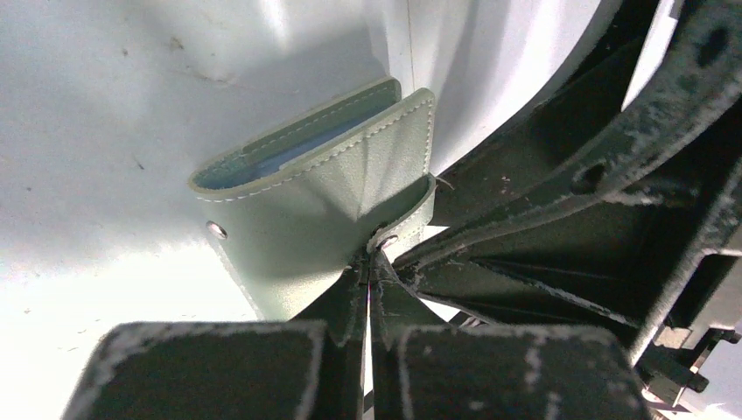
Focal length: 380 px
Give me the longest visible dimension of the card holder.
8.0 centimetres

From this vantage point, how far off is the card holder?
10.9 centimetres

